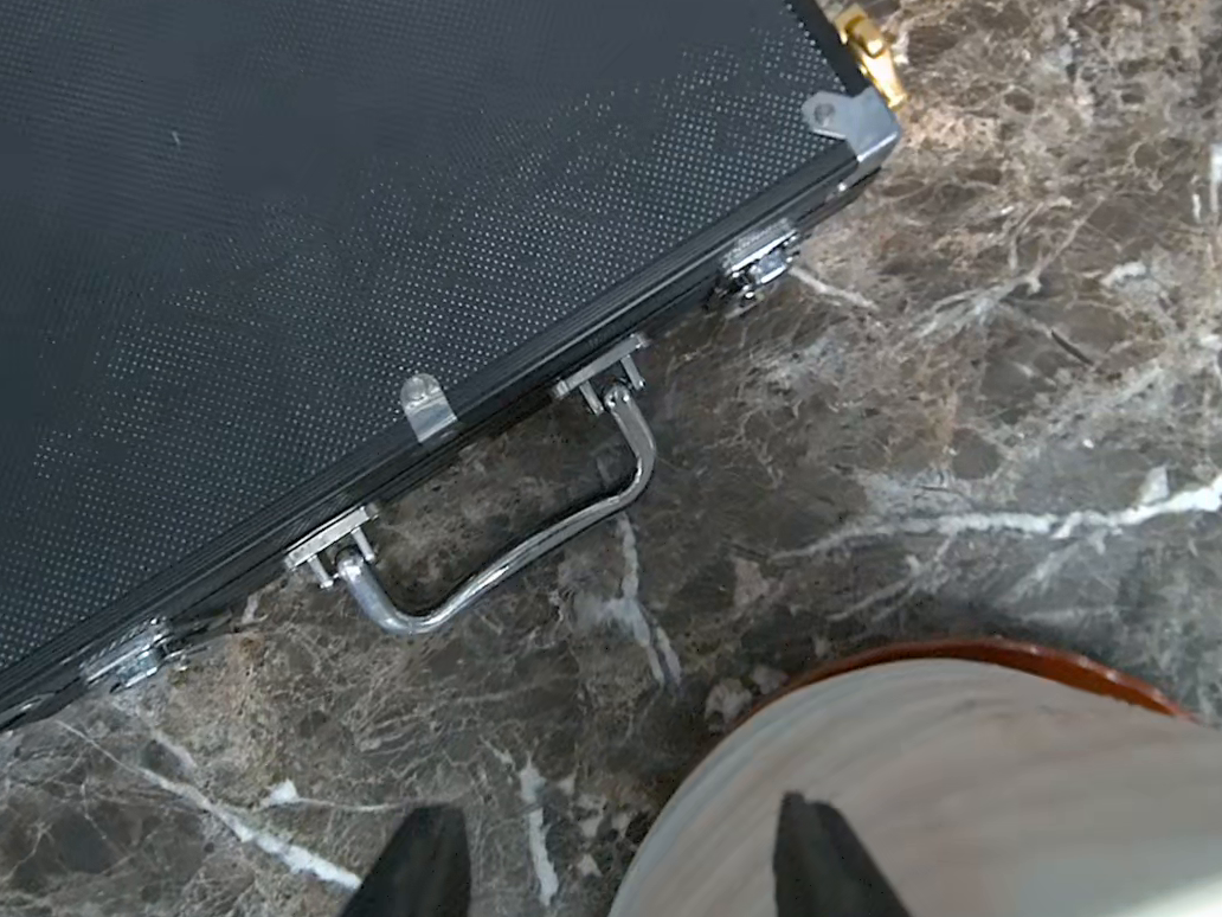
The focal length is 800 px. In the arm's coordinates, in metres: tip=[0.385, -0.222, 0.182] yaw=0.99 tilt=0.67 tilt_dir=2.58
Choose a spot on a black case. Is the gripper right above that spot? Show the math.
Black case: at (240, 192)
Going straight down, the gripper lands at: (627, 665)
Error right in the picture ≈ -0.107 m
Error up in the picture ≈ 0.125 m
Picture right, in the arm's axes = (cos(yaw), sin(yaw)) = (cos(0.99), sin(0.99)) = (0.549, 0.836)
Picture up, in the arm's axes = (-sin(yaw), cos(yaw)) = (-0.836, 0.549)
Move = error right · picture right + error up · picture up = -0.107 · (0.549, 0.836) + 0.125 · (-0.836, 0.549) = (-0.163, -0.021) m
New position = tip + move = (0.385, -0.222) + (-0.163, -0.021) = (0.222, -0.243) m
Distance to move = √((-0.163)² + (-0.021)²) = 0.164 m
Lined up (within 0.02 m)? 0.164 ≥ 0.02, so no
